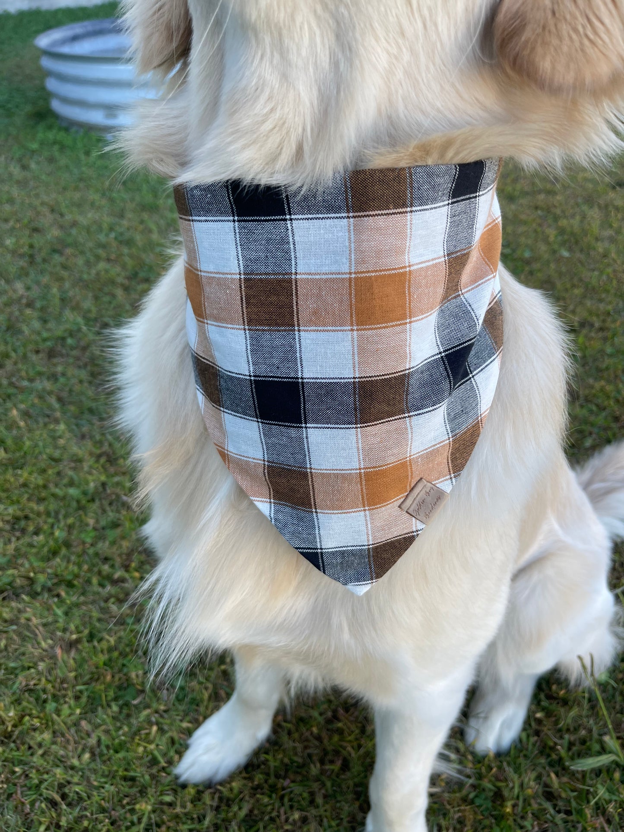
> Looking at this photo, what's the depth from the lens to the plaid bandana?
60.0 cm.
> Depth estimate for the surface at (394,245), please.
57.4 cm.
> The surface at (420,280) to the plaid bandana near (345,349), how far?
6.5 cm.
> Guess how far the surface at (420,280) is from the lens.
58.7 cm.
